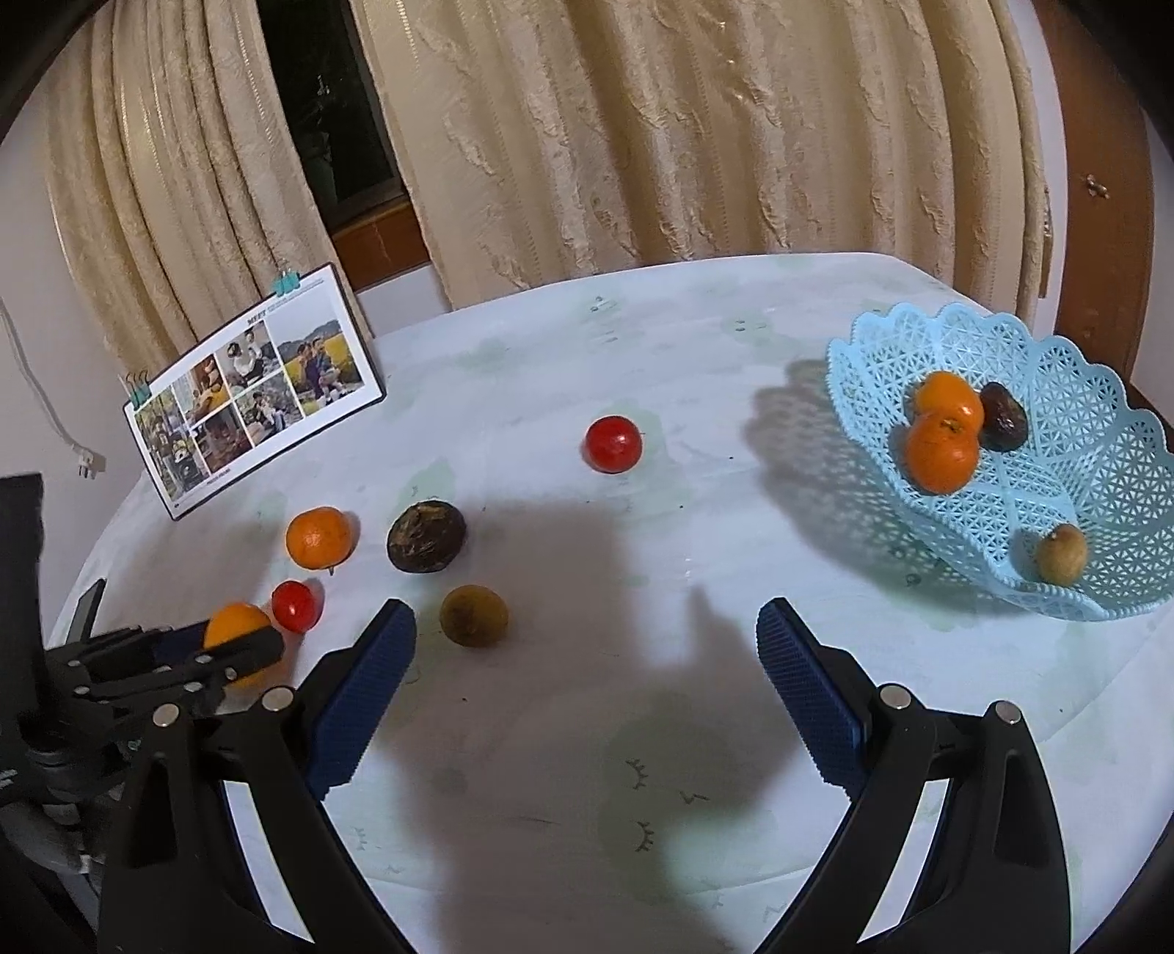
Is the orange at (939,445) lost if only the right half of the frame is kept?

No.

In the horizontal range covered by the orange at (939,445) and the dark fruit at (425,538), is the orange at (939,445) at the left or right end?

Right.

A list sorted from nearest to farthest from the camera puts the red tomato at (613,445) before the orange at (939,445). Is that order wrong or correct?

Wrong.

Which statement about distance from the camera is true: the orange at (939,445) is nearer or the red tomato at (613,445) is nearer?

The orange is nearer.

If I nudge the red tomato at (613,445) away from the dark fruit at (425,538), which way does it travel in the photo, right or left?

Right.

